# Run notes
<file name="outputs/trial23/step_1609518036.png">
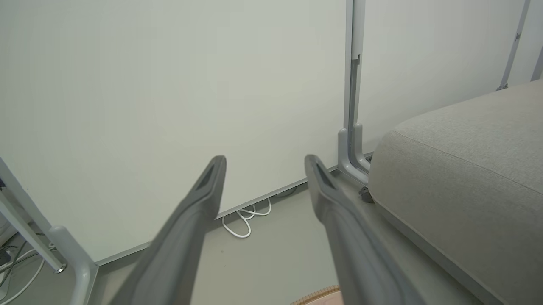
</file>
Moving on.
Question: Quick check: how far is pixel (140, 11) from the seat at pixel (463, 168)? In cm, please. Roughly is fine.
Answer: Looks like 75 cm.

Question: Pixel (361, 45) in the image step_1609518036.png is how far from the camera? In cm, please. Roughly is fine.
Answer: Close to 71 cm.

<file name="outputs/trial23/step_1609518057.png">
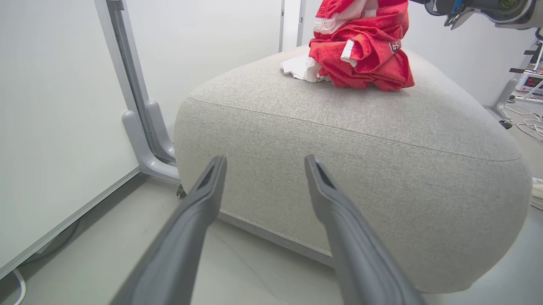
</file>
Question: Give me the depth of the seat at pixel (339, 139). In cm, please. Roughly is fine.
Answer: That's 27 cm.

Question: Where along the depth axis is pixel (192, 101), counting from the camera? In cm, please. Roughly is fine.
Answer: 38 cm.

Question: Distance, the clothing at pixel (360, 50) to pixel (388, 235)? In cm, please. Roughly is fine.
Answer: About 25 cm, straight-line.

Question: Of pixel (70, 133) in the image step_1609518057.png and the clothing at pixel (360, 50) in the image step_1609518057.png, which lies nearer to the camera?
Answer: Looks like the clothing at pixel (360, 50) in the image step_1609518057.png.

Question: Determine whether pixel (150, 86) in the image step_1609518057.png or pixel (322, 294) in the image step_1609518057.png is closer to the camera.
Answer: Pixel (322, 294) in the image step_1609518057.png is the nearer one.

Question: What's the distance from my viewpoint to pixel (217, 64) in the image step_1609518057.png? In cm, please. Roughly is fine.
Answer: It's about 86 cm away.

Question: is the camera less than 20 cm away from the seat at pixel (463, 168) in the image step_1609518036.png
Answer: No

